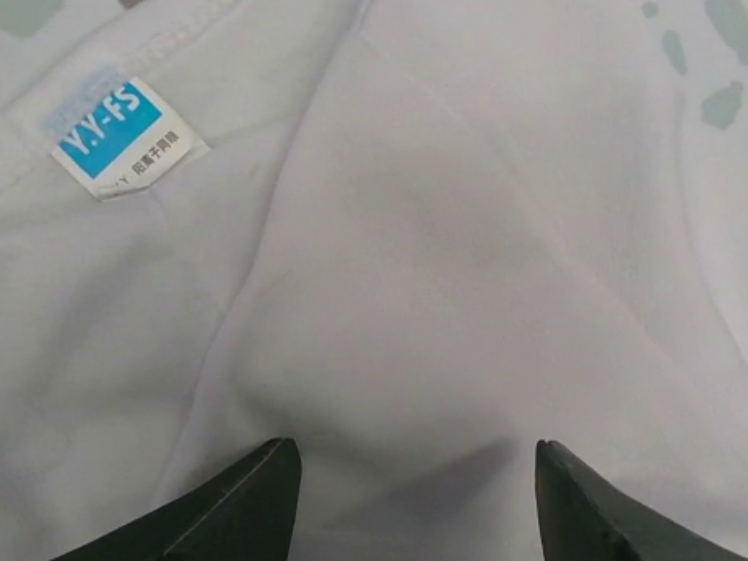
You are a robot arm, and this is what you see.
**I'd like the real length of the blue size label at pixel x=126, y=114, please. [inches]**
0.8

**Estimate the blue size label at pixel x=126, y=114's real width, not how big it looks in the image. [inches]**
0.4

